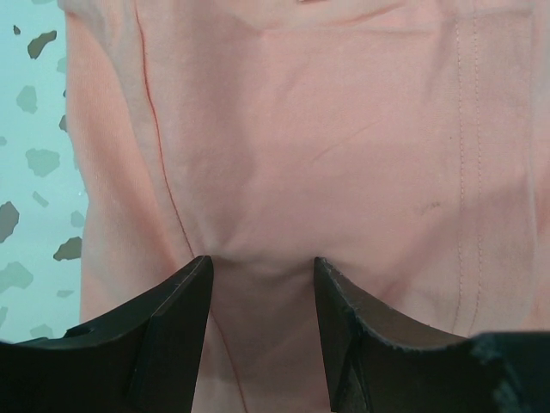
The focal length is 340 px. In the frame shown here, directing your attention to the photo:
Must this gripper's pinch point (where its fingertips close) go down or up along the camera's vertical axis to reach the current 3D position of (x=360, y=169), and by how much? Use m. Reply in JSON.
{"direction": "up", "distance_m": 0.042}

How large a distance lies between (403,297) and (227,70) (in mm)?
134

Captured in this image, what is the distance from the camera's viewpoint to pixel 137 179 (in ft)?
0.54

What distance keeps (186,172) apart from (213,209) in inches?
0.83

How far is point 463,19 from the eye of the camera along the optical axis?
15.1 cm

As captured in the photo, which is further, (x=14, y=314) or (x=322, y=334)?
(x=14, y=314)

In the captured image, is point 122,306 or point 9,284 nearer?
point 122,306

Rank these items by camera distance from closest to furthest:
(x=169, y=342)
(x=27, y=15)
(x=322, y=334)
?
(x=169, y=342), (x=322, y=334), (x=27, y=15)

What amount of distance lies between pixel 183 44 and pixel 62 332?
0.15 m

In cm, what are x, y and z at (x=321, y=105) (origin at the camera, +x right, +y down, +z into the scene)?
(2.0, -5.0, 16.0)

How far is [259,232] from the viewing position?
6.10 inches

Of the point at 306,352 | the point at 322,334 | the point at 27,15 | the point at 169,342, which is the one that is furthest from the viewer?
the point at 27,15

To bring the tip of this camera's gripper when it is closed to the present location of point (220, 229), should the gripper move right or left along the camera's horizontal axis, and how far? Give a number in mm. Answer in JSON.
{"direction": "left", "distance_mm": 20}

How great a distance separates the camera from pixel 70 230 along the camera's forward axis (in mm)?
168

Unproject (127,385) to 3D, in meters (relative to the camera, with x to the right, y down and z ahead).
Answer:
(-0.030, 0.034, 0.065)

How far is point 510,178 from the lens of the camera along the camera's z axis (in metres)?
0.15

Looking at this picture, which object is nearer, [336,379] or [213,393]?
[336,379]

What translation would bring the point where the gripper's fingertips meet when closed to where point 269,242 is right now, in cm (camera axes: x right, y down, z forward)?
(0.3, -0.9, 0.6)

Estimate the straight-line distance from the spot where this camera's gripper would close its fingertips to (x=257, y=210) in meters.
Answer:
0.03

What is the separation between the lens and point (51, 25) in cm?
18.0

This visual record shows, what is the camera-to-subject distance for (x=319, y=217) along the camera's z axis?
0.15 meters

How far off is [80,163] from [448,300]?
0.604ft

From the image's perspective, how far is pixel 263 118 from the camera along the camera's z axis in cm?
16.1

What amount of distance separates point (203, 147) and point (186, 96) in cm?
2.5

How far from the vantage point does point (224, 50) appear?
0.524ft

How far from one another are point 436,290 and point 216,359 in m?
0.11

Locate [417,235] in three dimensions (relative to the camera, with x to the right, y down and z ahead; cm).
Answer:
(6.1, 1.2, 15.0)
